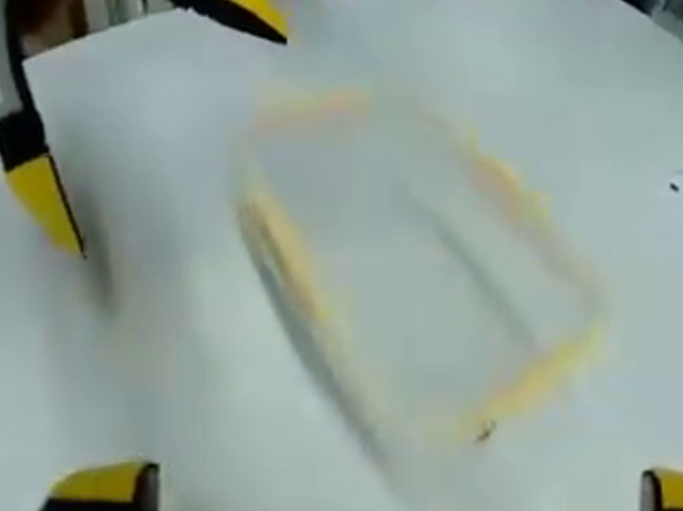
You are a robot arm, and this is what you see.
<question>Which is farther out, the spot at column 467, row 37 or the spot at column 143, row 277?</question>
<answer>spot at column 467, row 37</answer>
<question>Estimate the camera's range to the spot at column 586, row 369. Measure in mm. Roughly is fine.</question>
<answer>219</answer>
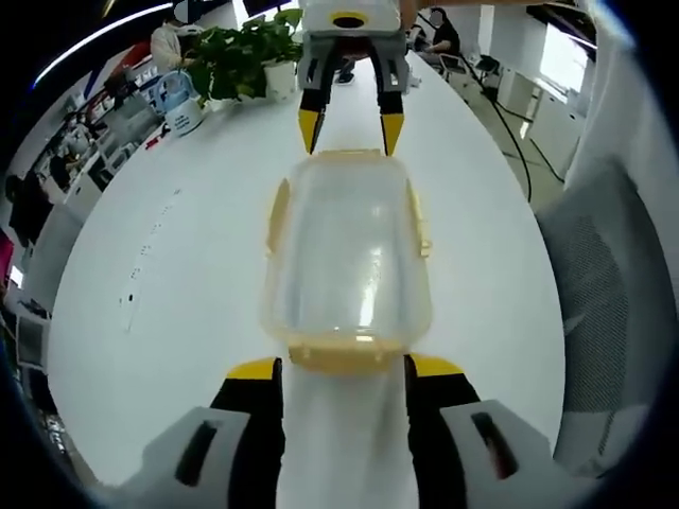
<question>Which is farther out, the spot at column 237, row 346 or the spot at column 458, row 157?</question>
<answer>spot at column 458, row 157</answer>
<question>Estimate the camera's range to the spot at column 464, row 311. Measure in mm. Roughly is fine.</question>
<answer>193</answer>
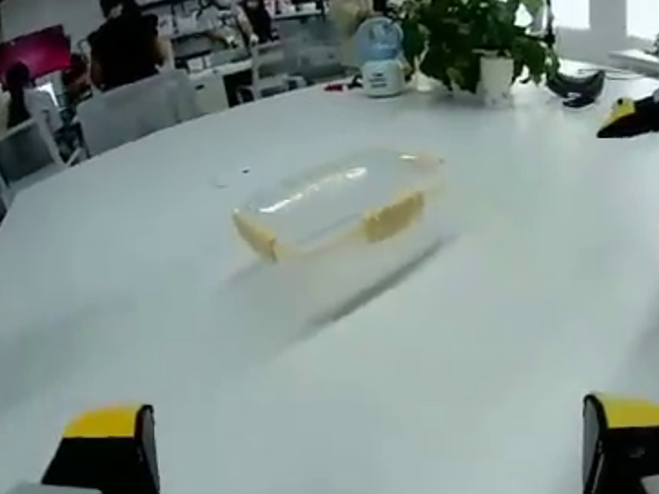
<question>Which is farther out, the spot at column 264, row 489 or the spot at column 485, row 57?</question>
<answer>spot at column 485, row 57</answer>
<question>Estimate the camera's range to the spot at column 514, row 246. Measure in mm. Roughly is fine.</question>
<answer>332</answer>
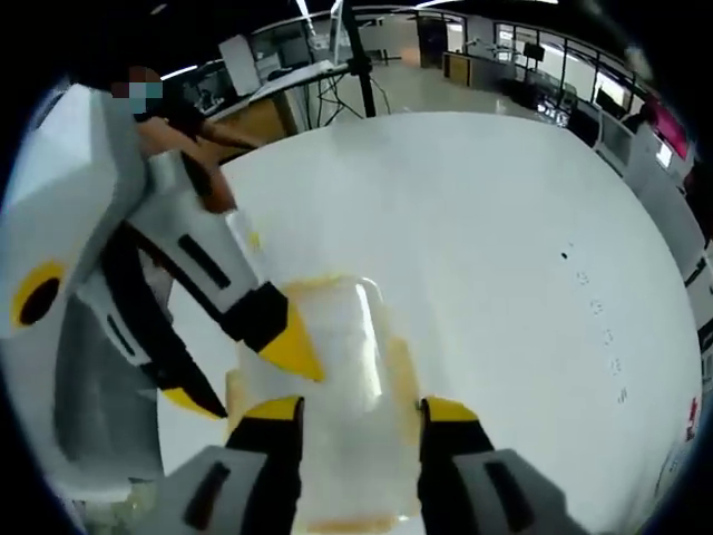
<question>Which is farther out, the spot at column 481, row 375 or the spot at column 476, row 115?</question>
<answer>spot at column 476, row 115</answer>
<question>Estimate the camera's range to the spot at column 544, row 190. Measure in mm. Roughly is fine.</question>
<answer>290</answer>
